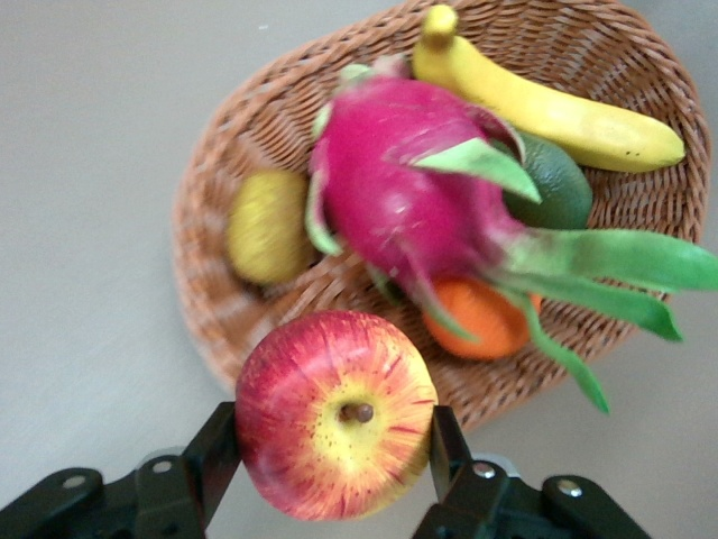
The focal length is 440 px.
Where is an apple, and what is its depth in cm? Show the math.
Pixel: (334, 403)
Edges: (236, 414), (431, 414)
Span in pixels = 431 - 236 = 195 px
Physical span ≈ 6.3 cm
Distance = focal length × physical span / span in pixels = 440 × 6.3 / 195 = 14.2 cm
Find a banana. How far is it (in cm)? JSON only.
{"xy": [609, 137], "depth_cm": 27.7}
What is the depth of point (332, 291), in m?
0.298
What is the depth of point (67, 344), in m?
0.285
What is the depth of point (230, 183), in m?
0.255
